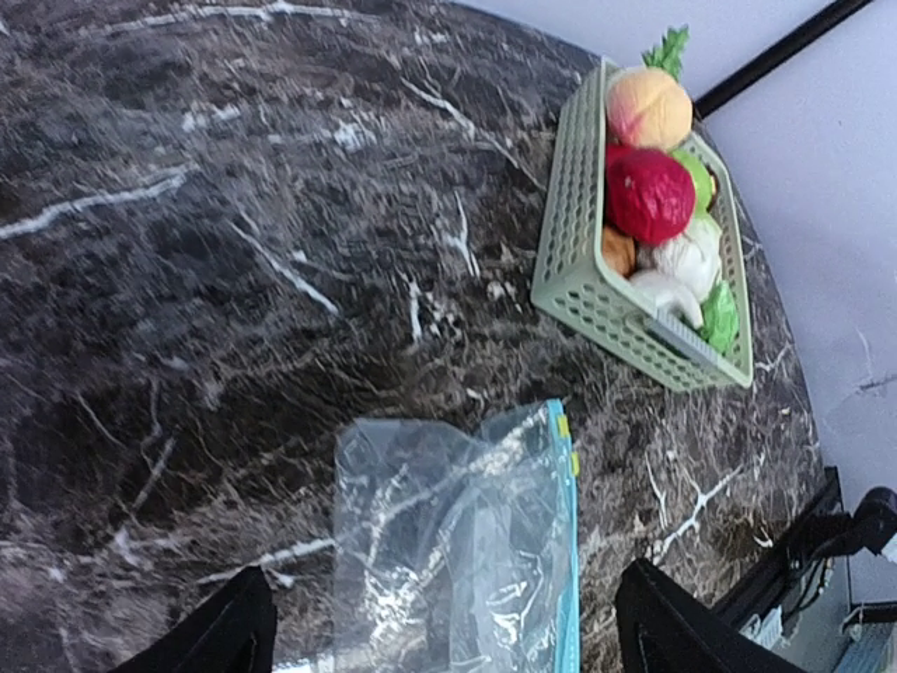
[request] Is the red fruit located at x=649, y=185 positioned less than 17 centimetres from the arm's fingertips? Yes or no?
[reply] No
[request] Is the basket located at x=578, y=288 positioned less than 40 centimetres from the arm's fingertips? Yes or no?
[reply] Yes
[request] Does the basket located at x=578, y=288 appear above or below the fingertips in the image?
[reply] Above
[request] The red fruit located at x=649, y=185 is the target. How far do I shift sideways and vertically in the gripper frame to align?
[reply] Right by 14.1 centimetres and up by 6.2 centimetres
